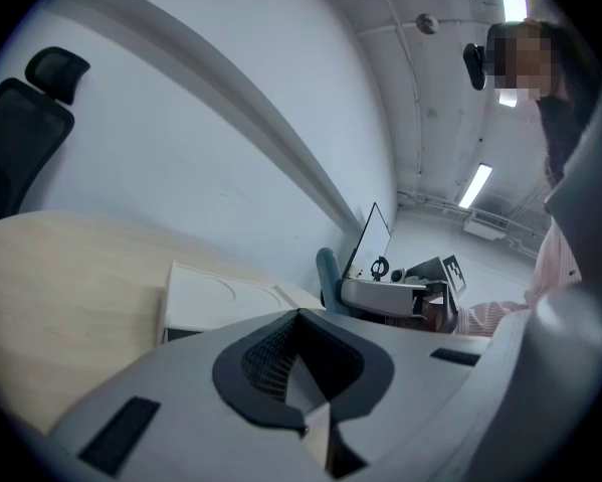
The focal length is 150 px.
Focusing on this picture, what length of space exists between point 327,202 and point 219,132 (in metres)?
1.035

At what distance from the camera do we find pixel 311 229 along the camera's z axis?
132.4cm

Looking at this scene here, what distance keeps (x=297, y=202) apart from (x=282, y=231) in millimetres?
245

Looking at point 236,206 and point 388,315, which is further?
point 236,206

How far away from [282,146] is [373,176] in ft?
4.259

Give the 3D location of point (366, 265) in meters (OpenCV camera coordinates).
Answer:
(0.777, 0.293, 1.721)

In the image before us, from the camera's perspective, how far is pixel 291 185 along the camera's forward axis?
3.307 ft

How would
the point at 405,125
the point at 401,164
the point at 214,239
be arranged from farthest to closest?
the point at 401,164 > the point at 405,125 > the point at 214,239

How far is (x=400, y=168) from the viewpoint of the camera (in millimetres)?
2363

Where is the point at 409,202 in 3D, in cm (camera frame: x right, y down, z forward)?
(255.3, -87.0, 305.4)

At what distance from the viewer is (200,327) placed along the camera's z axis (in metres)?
0.134

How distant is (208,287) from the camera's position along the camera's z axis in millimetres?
216

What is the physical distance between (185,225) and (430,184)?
3.826m

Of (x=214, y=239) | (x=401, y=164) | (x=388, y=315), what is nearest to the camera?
(x=388, y=315)

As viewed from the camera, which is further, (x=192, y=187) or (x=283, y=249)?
(x=283, y=249)

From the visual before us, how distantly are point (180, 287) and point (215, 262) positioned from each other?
44.2 centimetres

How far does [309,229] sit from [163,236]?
40.73 inches

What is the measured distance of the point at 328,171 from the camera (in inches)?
39.12

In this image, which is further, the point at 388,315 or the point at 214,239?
the point at 214,239

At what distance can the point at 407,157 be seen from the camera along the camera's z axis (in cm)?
206.0

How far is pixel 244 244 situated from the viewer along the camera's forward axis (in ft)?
2.922

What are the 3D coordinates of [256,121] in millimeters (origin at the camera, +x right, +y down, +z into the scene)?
(-240, -647, 665)

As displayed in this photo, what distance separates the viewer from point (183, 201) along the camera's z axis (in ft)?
1.883
